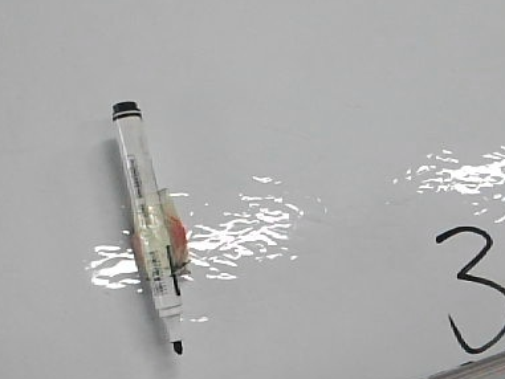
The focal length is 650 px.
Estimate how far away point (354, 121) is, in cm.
40.8
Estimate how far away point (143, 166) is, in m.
0.345
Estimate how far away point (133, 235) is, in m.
0.362
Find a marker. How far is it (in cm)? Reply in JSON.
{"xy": [157, 252], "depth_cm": 34.3}
